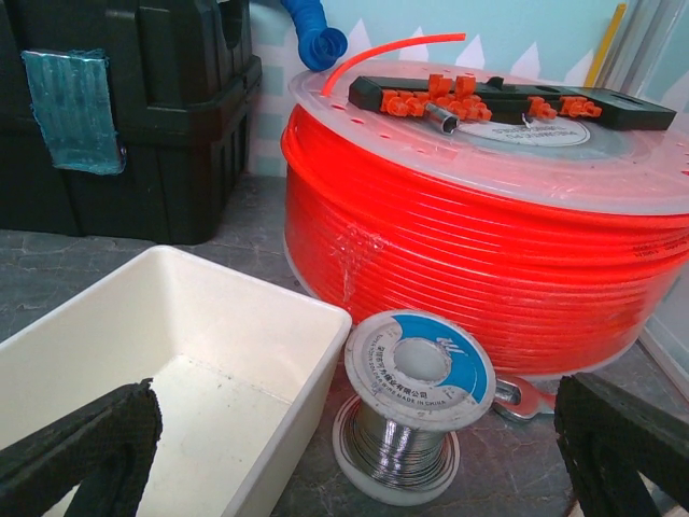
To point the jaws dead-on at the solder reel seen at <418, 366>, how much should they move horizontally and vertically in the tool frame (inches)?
right by 1.3, then down by 2.0
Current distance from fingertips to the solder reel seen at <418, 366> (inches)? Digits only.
3.7
